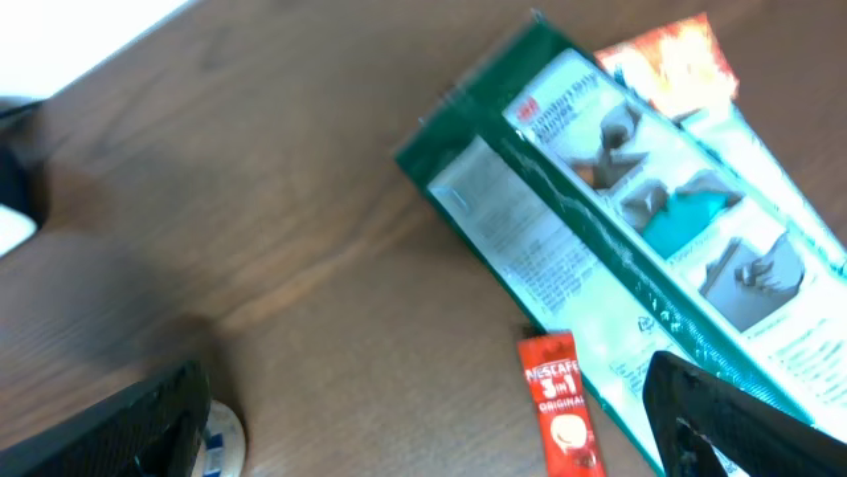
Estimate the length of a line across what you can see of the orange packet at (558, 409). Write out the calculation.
Real size ≈ 2.5 cm
Edges: (538, 414), (584, 403)
Size in the image = √((584 − 538)² + (414 − 403)²) = 47 px
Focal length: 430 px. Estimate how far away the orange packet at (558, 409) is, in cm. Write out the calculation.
Depth = focal length × real size ÷ size in the image = 430 × 2.5 ÷ 47 = 22.9 cm
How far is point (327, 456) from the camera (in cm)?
27.1
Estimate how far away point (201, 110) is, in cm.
38.7
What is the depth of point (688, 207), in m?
0.23
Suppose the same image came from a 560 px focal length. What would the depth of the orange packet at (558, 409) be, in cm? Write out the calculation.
Depth = focal length × real size ÷ size in the image = 560 × 2.5 ÷ 47 = 29.8 cm
